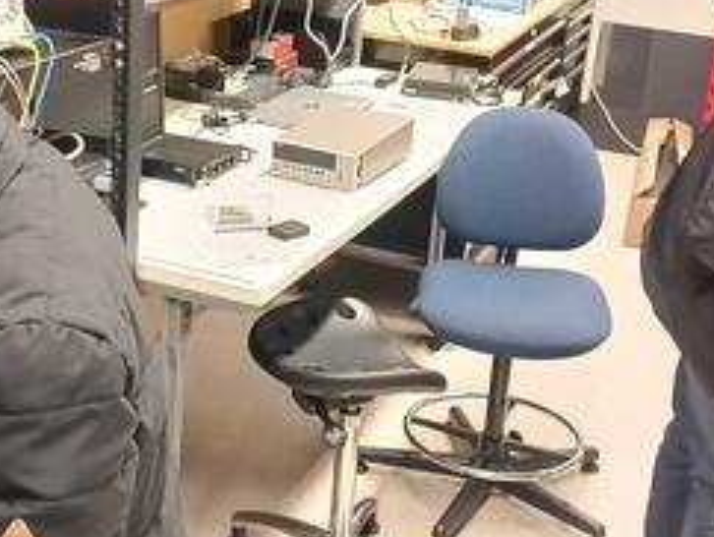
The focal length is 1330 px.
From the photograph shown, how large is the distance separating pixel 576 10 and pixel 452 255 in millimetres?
1941

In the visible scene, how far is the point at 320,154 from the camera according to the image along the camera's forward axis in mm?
2924

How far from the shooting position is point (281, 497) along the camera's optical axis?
3.06m

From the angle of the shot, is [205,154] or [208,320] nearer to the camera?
[205,154]

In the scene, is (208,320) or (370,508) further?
(208,320)

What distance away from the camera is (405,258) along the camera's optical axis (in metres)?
3.96

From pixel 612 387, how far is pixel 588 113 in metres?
2.62

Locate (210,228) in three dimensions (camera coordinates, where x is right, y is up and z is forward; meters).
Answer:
(-0.29, 0.08, 2.63)

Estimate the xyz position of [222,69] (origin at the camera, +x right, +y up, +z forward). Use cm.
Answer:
(-36, 53, 352)

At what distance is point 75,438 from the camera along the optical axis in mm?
869

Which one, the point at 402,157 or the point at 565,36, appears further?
the point at 565,36

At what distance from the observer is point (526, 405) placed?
3.50 metres

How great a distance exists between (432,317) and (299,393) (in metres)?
0.45

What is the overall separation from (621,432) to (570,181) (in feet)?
2.63

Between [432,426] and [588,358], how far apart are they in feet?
2.50

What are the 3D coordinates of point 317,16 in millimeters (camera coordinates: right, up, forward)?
(-121, 759, 3971)

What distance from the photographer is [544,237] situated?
305 centimetres

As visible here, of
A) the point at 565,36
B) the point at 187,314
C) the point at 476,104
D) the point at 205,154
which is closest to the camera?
the point at 187,314

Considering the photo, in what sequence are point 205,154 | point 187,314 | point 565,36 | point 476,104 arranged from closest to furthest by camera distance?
1. point 187,314
2. point 205,154
3. point 476,104
4. point 565,36

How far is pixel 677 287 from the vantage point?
89.3 inches

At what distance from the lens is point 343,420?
101 inches

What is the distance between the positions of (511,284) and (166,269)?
2.96 feet

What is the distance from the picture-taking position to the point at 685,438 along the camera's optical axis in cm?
243
